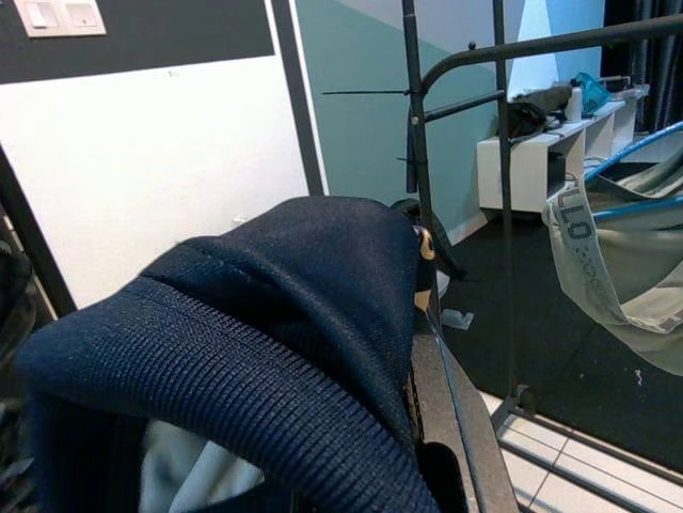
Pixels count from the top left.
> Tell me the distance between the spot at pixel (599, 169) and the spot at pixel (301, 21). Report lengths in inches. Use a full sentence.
The straight-line distance between the spot at pixel (599, 169) and the spot at pixel (301, 21) is 41.3 inches.
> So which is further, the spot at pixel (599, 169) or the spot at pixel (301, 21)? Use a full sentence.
Comparing the spot at pixel (301, 21) and the spot at pixel (599, 169), the more distant object is the spot at pixel (301, 21).
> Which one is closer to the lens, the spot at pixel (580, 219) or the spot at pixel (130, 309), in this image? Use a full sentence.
Between the spot at pixel (580, 219) and the spot at pixel (130, 309), the one more in the foreground is the spot at pixel (130, 309).
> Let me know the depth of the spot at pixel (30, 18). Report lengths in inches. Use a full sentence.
From the lens, the spot at pixel (30, 18) is about 33.4 inches away.
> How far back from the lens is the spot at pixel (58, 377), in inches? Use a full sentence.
The camera's distance to the spot at pixel (58, 377) comes out to 2.6 inches.
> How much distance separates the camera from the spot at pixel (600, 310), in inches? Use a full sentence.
The spot at pixel (600, 310) is at a depth of 17.7 inches.
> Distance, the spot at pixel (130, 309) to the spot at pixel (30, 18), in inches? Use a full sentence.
The distance separating the spot at pixel (130, 309) and the spot at pixel (30, 18) is roughly 42.3 inches.
